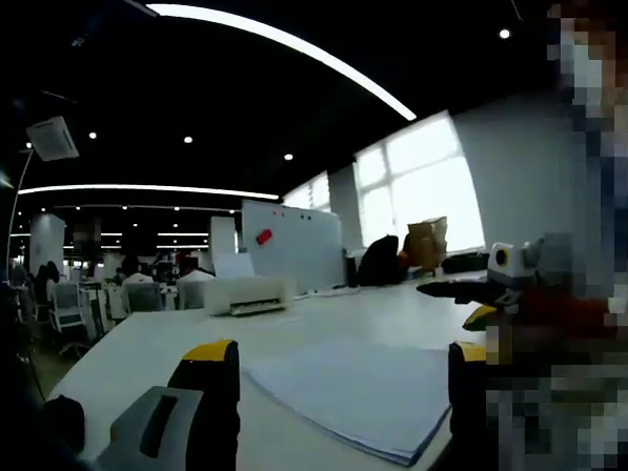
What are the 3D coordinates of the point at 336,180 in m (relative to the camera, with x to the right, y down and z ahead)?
(0.387, -0.996, 3.903)

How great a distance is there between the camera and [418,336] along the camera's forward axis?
36.7 centimetres

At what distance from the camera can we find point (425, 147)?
2.613m

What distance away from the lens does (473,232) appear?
2114 mm

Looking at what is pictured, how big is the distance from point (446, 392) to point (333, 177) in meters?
3.981

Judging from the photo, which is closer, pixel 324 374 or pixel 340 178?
pixel 324 374

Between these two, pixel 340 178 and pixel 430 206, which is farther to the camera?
pixel 340 178

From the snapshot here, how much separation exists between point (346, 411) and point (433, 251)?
1718 millimetres

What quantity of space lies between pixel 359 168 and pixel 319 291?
104.56 inches

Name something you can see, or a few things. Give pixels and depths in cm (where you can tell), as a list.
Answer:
- white printer (246, 294): 91.6 cm
- white table (141, 342)
- whiteboard (294, 242): 153.6 cm

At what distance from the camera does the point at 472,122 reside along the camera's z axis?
2.015m

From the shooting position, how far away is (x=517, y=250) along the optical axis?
0.218 metres

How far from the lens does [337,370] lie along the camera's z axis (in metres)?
0.288

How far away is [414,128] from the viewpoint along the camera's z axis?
271.1 centimetres

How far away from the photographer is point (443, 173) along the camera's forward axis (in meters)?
2.427

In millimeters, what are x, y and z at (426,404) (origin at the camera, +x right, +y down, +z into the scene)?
(111, 176, 157)

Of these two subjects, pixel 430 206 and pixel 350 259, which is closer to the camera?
pixel 350 259

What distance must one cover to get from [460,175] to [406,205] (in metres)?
0.885
